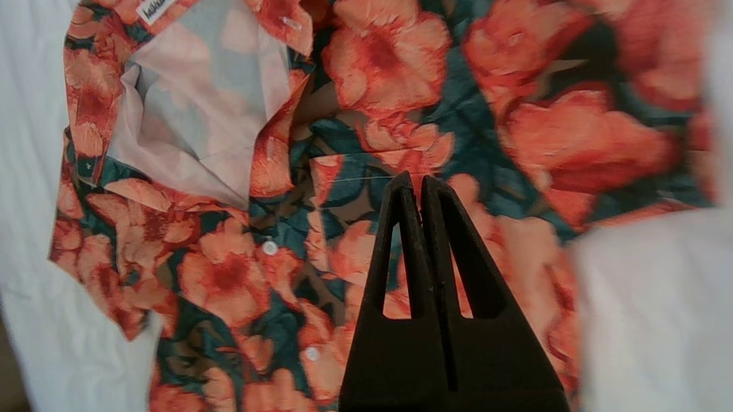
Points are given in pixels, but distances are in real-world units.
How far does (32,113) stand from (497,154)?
1.825ft

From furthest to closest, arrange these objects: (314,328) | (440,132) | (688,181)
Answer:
(314,328)
(440,132)
(688,181)

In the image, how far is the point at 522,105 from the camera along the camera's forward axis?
0.754 feet

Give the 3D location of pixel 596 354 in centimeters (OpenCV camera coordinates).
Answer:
(15.1, 9.7, 26.6)

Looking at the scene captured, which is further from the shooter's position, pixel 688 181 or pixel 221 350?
pixel 221 350

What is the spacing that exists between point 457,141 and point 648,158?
10.8 centimetres

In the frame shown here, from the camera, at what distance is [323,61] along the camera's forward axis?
0.301 metres

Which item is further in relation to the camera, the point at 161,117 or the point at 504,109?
the point at 161,117

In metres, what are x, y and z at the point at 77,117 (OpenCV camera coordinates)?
(-0.265, -0.081, 0.392)

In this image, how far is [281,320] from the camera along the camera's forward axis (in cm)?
38.3

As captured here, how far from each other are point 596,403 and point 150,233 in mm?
414

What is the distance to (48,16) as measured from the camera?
48.2 centimetres

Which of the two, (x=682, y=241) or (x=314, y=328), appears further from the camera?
(x=314, y=328)

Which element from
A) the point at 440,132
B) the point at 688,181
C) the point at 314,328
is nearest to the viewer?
the point at 688,181

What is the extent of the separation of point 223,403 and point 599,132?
0.426 metres

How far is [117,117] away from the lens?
1.305 feet

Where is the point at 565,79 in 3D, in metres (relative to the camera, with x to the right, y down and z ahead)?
(0.104, -0.067, 0.214)

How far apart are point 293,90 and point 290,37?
0.122ft

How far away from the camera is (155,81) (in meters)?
0.386

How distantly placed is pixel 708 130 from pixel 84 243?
59.8cm

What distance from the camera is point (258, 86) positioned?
33.6 cm

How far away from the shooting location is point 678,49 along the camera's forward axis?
19.2 centimetres

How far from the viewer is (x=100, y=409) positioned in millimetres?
562
